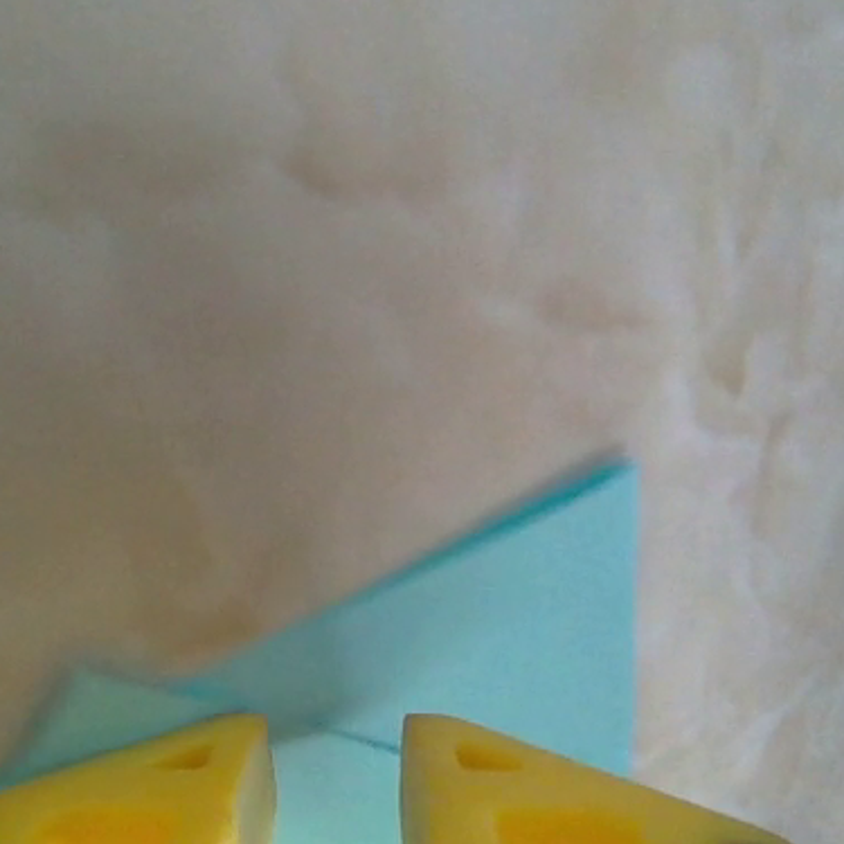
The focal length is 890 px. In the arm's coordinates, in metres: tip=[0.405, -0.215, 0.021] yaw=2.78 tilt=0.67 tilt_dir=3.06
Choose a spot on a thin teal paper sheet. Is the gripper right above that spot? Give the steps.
Thin teal paper sheet: pixel (507, 633)
Spot straight below the gripper: (304, 733)
Offset right in the picture ≈ 0.031 m
Offset up in the picture ≈ 0.003 m
Picture right, in the arm's axes = (cos(yaw), sin(yaw)) = (cos(2.78), sin(2.78)) = (-0.935, 0.354)
Picture up, in the arm's axes = (-sin(yaw), cos(yaw)) = (-0.354, -0.935)
Move = offset right × picture right + offset up × picture up = 0.031 × (-0.935, 0.354) + 0.003 × (-0.354, -0.935) = (-0.030, 0.008) m
New position = tip + move = (0.405, -0.215) + (-0.030, 0.008) = (0.375, -0.207) m
Length of the move = √((-0.030)² + 0.008²) = 0.031 m
Lined up (within 0.02 m)? 0.031 ≥ 0.02, so no
